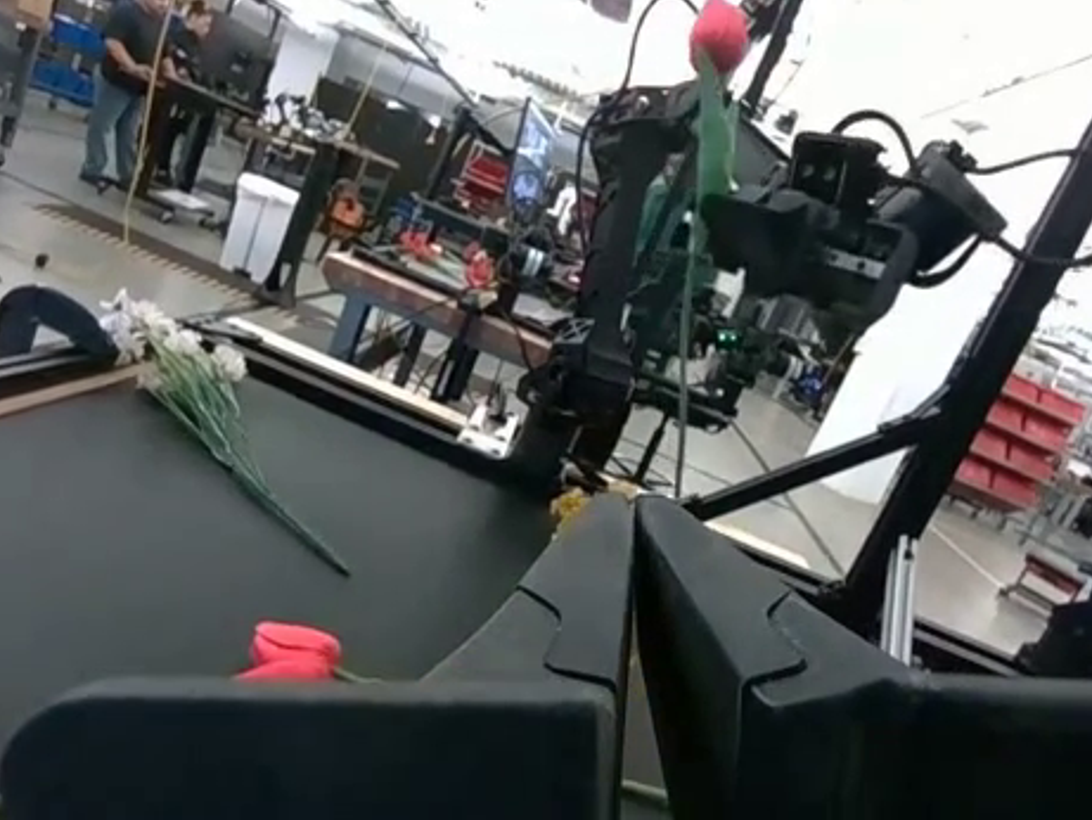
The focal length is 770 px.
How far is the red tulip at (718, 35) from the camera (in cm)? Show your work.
Real size ≈ 3.2 cm
Edges: (696, 25), (747, 48)
Size in pixels = sqrt((747 - 696)^2 + (48 - 25)^2) = 56 px
Distance = focal length * real size / size in pixels = 770 * 3.2 / 56 = 44.0 cm
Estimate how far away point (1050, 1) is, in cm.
385.6
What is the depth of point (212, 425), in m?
0.595
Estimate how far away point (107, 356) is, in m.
0.622
